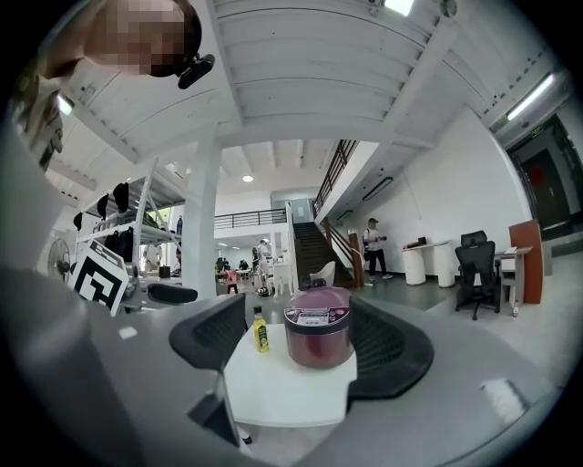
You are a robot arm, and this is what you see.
Where along the depth axis is point 199,201, counting from the camera?
(1) 0.55 m (2) 1.13 m
Answer:
(2) 1.13 m
For my depth test, please say which of point 390,117 and point 403,146 is the farther object.
(1) point 390,117 (2) point 403,146
Answer:
(2) point 403,146
Which is nearer to us in this shot, point 189,212 or point 241,188?
(1) point 241,188 (2) point 189,212
Answer:
(2) point 189,212
Camera-to-point 183,218 range?
(1) 1.08 m (2) 0.45 m (3) 0.70 m (4) 0.29 m
Answer:
(1) 1.08 m
